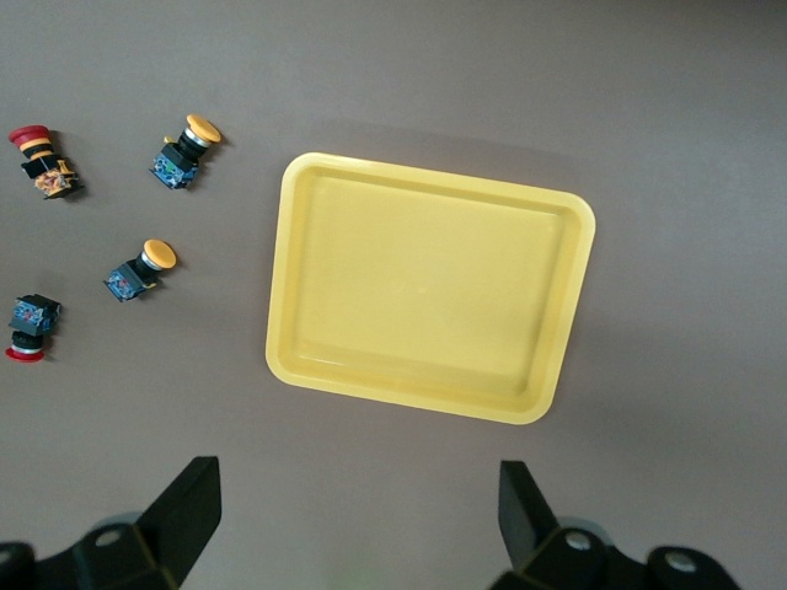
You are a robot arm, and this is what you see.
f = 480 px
can u tell if the yellow tray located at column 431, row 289 is left or right of gripper right
Measure how far the yellow tray sits above or below the gripper's centerline in the wrist view. up 2.3 cm
Teleop check — nudging the hand 17 cm forward, would it still be short of the yellow tray? yes
